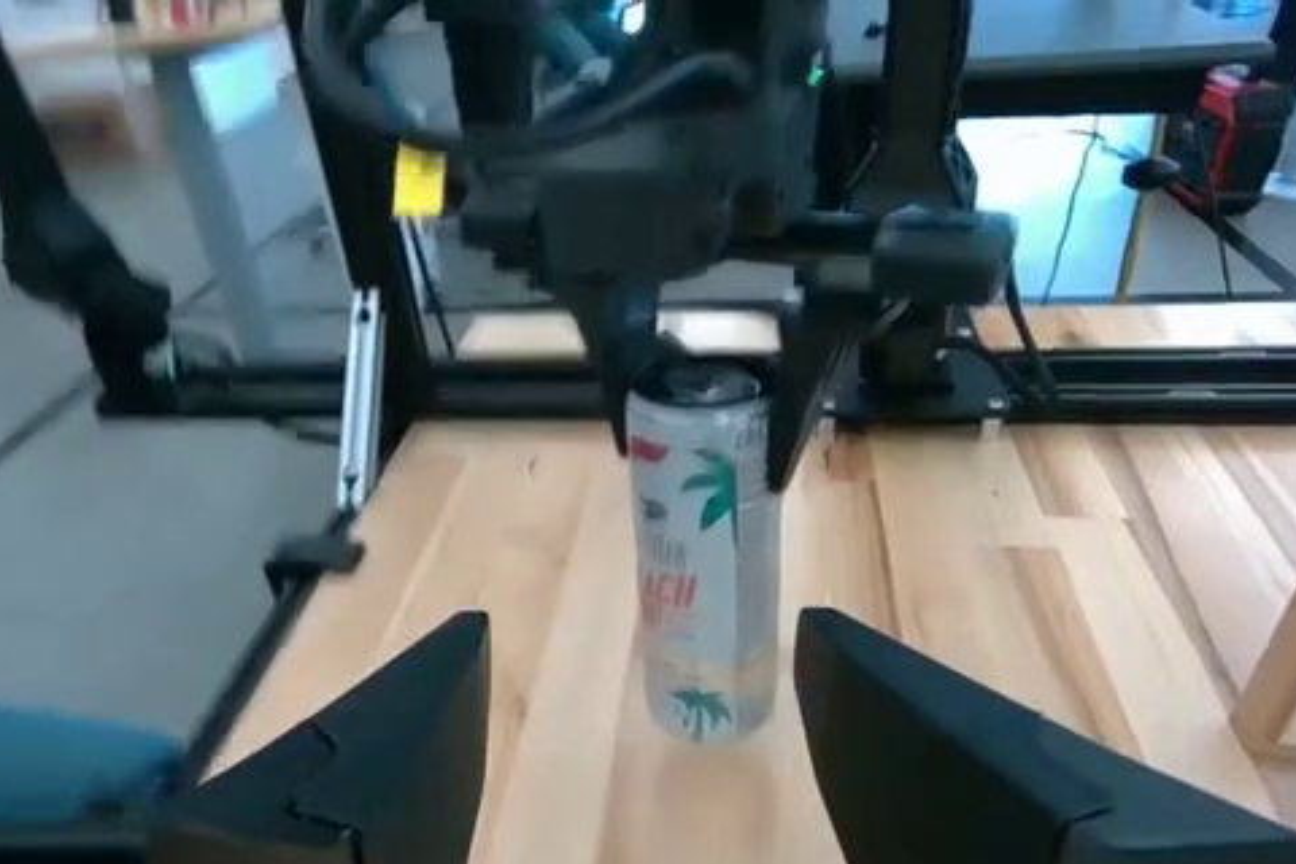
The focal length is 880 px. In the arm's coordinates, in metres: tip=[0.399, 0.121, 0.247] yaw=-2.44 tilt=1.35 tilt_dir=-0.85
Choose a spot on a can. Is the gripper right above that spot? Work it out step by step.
Can: pixel (700, 581)
Spot straight below the gripper: below the picture
Offset right in the picture ≈ 0.026 m
Offset up in the picture ≈ 0.175 m
Picture right, in the arm's axes = (cos(yaw), sin(yaw)) = (cos(-2.44), sin(-2.44)) = (-0.764, -0.645)
Picture up, in the arm's axes = (-sin(yaw), cos(yaw)) = (0.645, -0.764)
Move = offset right × picture right + offset up × picture up = 0.026 × (-0.764, -0.645) + 0.175 × (0.645, -0.764) = (0.093, -0.150) m
Goal = tip + move = (0.399, 0.121) + (0.093, -0.150) = (0.492, -0.029) m
Length of the move = √(0.093² + (-0.150)²) = 0.176 m
Lined up (within 0.02 m)? 0.176 ≥ 0.02, so no
